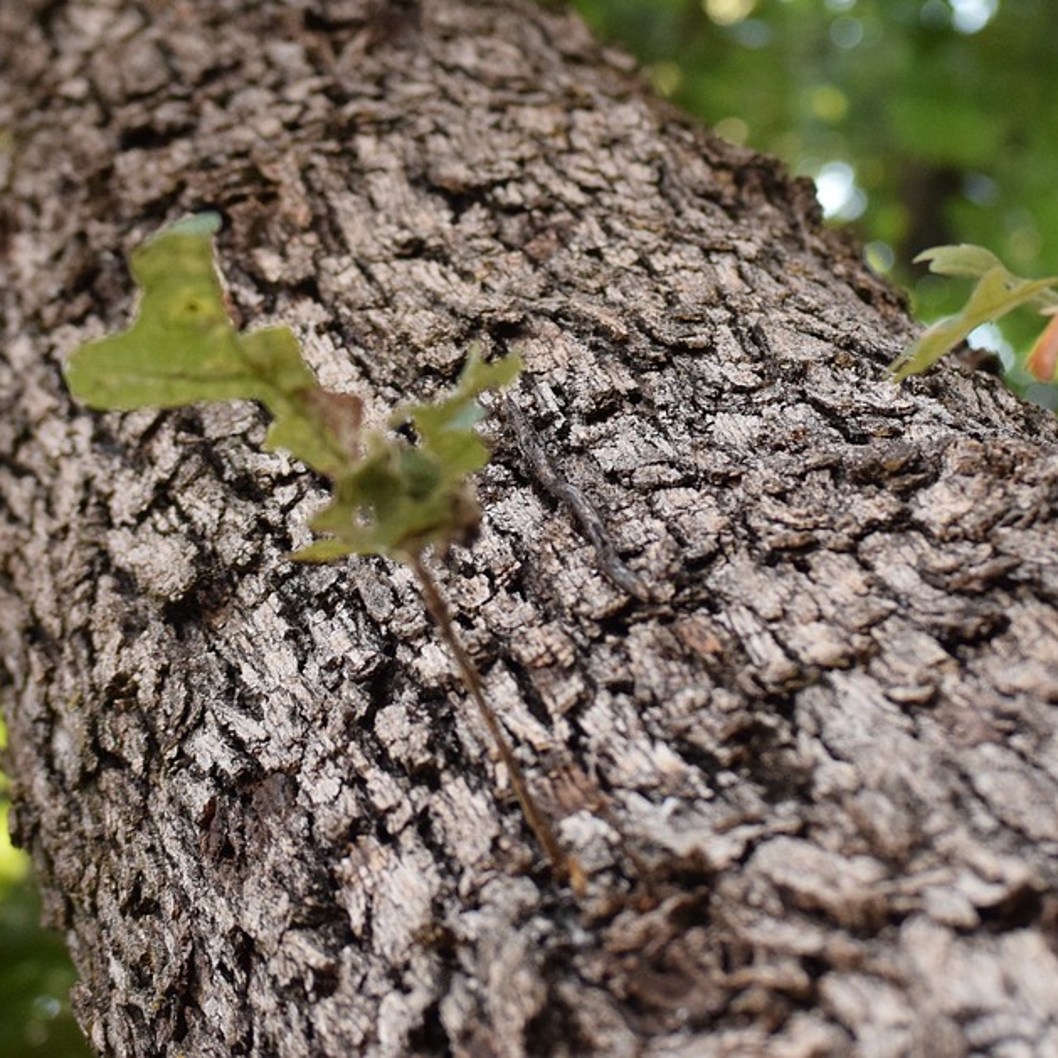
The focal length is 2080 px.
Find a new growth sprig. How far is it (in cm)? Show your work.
Position in the image: (325, 436)
Opposite edges: (130, 254), (582, 882)
Apparent size = √((582 − 130)² + (882 − 254)²) = 774 px
True size ≈ 10.6 cm
Depth = focal length × true size / apparent size = 2080 × 10.6 / 774 = 28.5 cm
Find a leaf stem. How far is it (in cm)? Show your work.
Position in the image: (495, 722)
Opposite edges: (407, 550), (576, 890)
Apparent size = √((576 − 407)² + (890 − 550)²) = 380 px
True size ≈ 5.3 cm
Depth = focal length × true size / apparent size = 2080 × 5.3 / 380 = 29.0 cm
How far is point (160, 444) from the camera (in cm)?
41.1
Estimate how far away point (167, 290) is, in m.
0.28
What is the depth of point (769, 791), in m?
0.29
